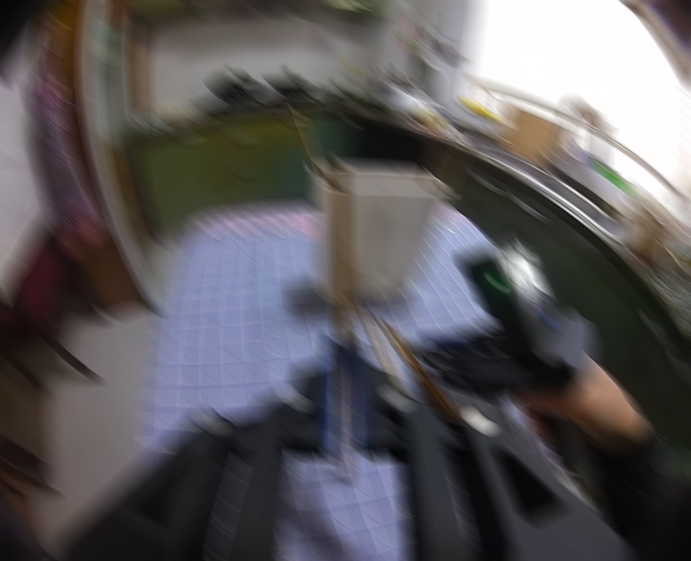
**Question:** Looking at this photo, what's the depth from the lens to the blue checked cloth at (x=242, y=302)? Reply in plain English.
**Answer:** 33.3 cm or so.

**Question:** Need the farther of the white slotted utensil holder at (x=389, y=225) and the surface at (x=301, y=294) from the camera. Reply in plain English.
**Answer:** That's the surface at (x=301, y=294).

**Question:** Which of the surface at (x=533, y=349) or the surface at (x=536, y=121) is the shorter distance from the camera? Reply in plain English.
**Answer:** The closer one is the surface at (x=533, y=349).

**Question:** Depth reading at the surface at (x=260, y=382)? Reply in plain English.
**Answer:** About 25.6 cm.

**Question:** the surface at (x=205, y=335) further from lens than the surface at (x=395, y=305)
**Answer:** no

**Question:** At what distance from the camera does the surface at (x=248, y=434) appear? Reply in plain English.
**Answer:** The camera is 6.7 cm from the surface at (x=248, y=434).

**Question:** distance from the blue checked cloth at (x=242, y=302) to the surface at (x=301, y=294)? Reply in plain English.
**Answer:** Straight line: 8.0 cm.

